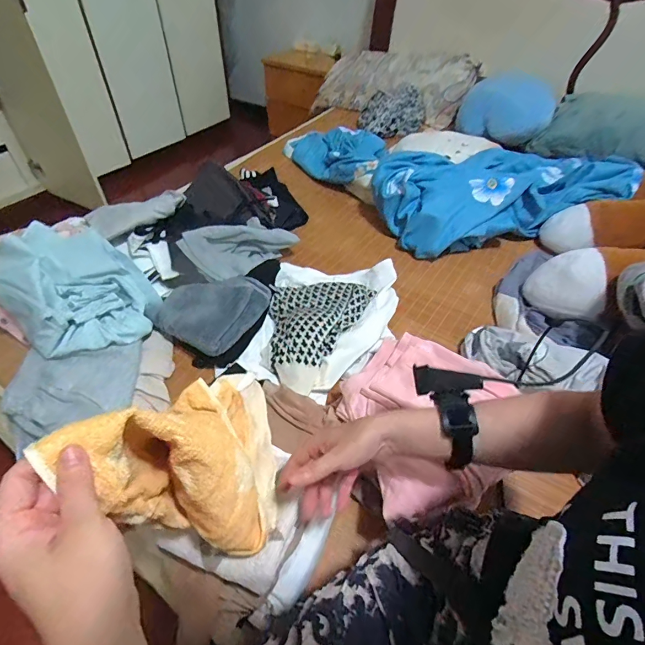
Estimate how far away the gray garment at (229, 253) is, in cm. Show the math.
Opposite edges: (181, 252), (298, 237)
True span ≈ 27.1 cm
Apparent span = √((298 - 181)² + (252 - 237)²) = 118 px
Focal length ≈ 390 px
Depth = focal length · true span / apparent span = 390 · 27.1 / 118 = 89.6 cm
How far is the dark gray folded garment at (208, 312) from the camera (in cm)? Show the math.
Opposite edges: (145, 309), (267, 309)
True span ≈ 23.8 cm
Apparent span = 267 - 145 = 122 px
Depth = focal length · true span / apparent span = 390 · 23.8 / 122 = 76.1 cm
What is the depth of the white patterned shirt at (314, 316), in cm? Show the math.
Opposite edges: (388, 258), (322, 401)
True span ≈ 31.5 cm
Apparent span = √((388 - 322)² + (401 - 258)²) = 157 px
Depth = focal length · true span / apparent span = 390 · 31.5 / 157 = 78.2 cm
